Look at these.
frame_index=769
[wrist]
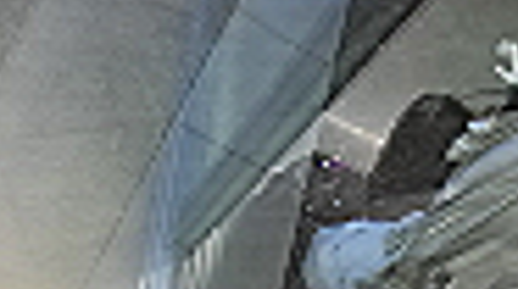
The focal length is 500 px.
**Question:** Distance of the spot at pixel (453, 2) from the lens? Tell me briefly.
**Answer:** Somewhere near 6.8 inches.

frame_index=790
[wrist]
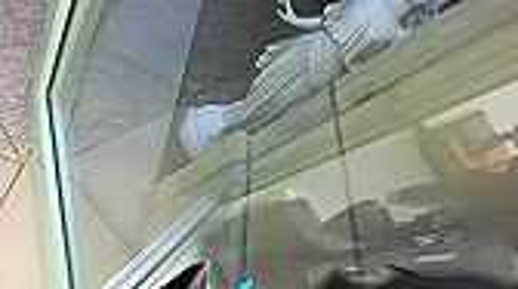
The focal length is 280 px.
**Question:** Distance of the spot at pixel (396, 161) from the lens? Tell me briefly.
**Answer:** It's 7.9 inches away.

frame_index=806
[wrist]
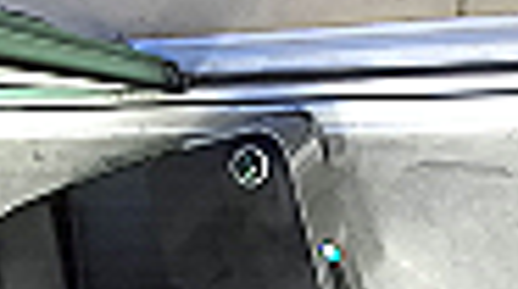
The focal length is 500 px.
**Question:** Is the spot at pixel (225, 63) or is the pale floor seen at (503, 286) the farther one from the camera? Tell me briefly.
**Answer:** The spot at pixel (225, 63) is the more distant one.

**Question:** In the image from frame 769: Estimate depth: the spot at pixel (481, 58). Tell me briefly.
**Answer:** Looks like 7.0 inches.

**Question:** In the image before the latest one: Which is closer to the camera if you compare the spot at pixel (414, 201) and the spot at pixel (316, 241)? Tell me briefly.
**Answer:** the spot at pixel (414, 201)

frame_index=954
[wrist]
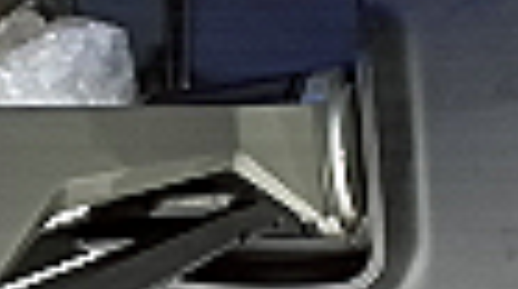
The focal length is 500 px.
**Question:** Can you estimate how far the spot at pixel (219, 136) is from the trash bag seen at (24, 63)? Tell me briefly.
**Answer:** That's roughly 7.1 inches.

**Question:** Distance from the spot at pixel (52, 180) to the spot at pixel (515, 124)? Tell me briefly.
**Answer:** Somewhere around 12.3 inches.

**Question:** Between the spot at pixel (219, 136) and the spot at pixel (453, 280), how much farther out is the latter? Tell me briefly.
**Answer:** That's about 4.7 inches.

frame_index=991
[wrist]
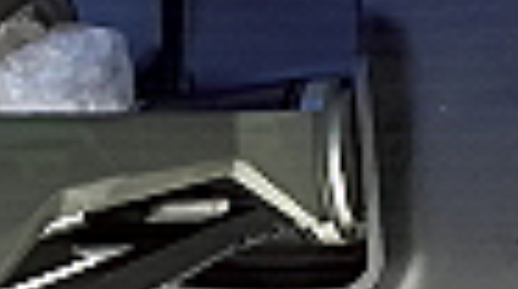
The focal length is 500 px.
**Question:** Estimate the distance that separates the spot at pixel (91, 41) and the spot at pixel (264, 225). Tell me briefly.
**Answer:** Roughly 6.4 inches.

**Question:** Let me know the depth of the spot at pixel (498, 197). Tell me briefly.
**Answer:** About 13.8 inches.

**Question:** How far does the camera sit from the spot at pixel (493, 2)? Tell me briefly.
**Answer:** About 14.1 inches from the camera.

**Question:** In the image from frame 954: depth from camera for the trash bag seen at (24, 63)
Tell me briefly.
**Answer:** Estimated at 14.1 inches.

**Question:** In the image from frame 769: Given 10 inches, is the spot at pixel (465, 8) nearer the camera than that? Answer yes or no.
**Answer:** yes

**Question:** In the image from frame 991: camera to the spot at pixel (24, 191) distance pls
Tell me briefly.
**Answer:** Its depth is about 5.5 inches.

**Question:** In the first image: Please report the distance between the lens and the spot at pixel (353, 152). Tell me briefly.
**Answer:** That's 9.8 inches.

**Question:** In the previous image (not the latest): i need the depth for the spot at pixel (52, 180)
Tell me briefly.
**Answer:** The camera is 6.1 inches from the spot at pixel (52, 180).

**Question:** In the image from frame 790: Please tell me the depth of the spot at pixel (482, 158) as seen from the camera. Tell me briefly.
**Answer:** Approximately 6.3 inches.

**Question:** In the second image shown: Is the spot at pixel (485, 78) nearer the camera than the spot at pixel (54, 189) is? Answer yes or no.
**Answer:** yes

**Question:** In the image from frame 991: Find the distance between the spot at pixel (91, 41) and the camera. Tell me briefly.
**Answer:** It's 13.4 inches away.

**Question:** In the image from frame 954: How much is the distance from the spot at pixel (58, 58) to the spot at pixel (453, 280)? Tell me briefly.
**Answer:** About 13.1 inches apart.

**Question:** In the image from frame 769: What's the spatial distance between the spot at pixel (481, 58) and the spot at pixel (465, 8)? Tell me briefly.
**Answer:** About 0.8 inches apart.

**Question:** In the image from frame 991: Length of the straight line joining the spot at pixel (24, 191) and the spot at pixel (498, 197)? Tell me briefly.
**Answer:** They're about 12.5 inches apart.

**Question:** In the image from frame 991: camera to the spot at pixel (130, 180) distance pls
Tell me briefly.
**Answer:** Around 7.7 inches.

